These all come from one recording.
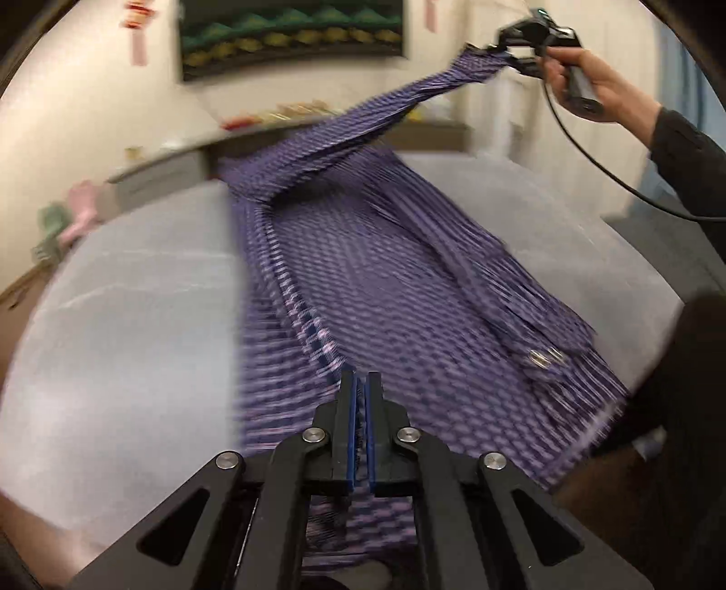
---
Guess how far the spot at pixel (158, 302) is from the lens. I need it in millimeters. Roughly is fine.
267 mm
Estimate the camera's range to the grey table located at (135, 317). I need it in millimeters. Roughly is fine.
251 mm
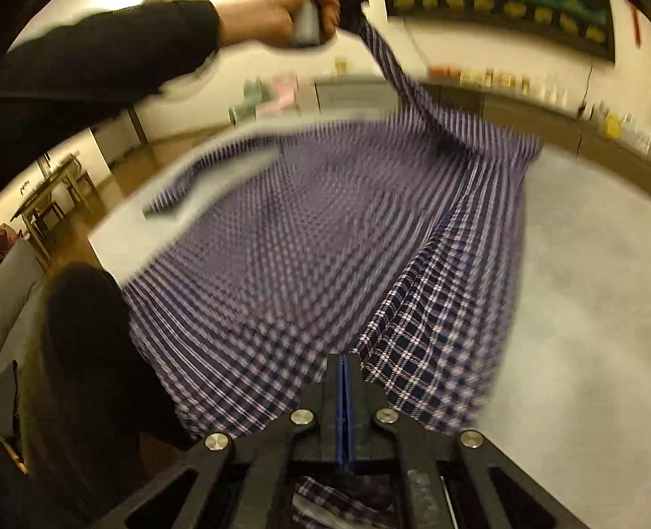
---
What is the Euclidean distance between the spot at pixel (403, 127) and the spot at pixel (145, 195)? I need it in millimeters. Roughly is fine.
584 mm
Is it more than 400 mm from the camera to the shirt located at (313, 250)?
no
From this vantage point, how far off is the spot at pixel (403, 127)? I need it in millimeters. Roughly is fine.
481 mm
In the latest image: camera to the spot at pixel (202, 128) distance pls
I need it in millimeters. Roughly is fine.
3025 mm
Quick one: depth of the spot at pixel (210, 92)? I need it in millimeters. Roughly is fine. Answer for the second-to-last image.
1145 mm
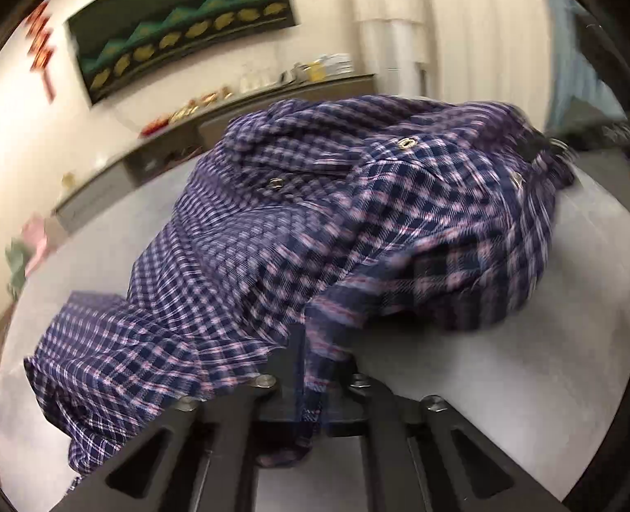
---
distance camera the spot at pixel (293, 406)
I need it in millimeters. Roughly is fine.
69 mm
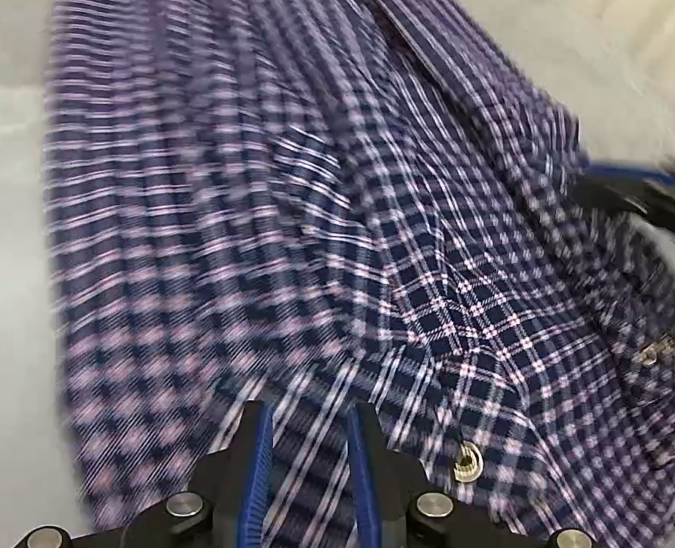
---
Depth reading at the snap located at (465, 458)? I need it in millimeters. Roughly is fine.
128 mm
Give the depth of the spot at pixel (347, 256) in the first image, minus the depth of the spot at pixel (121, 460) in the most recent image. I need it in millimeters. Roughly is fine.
203 mm
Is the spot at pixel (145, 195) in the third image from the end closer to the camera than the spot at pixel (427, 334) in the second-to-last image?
no
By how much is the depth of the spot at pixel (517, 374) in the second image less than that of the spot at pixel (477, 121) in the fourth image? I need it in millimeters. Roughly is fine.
78 mm
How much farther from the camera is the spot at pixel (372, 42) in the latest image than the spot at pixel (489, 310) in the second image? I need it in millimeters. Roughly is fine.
57 mm
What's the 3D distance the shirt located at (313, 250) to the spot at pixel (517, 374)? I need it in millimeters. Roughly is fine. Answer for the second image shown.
205 mm
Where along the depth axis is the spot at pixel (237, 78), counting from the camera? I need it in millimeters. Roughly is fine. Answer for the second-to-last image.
1306 mm
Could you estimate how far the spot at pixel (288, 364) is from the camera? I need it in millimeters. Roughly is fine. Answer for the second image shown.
180 mm
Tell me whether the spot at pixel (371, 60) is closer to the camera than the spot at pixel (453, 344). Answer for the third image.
no
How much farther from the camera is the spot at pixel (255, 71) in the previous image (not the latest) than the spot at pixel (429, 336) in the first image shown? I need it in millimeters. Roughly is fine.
1032 mm
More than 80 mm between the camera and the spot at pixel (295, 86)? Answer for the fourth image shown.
yes
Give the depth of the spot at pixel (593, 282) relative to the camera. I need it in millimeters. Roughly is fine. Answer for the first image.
281 mm
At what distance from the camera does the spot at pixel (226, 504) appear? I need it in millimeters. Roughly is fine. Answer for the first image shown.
49 mm
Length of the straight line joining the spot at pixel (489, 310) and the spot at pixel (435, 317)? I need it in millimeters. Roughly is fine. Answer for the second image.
44 mm
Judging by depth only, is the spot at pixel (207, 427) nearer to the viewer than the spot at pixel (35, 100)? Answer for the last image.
yes
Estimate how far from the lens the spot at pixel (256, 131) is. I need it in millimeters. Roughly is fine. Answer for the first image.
1230 mm
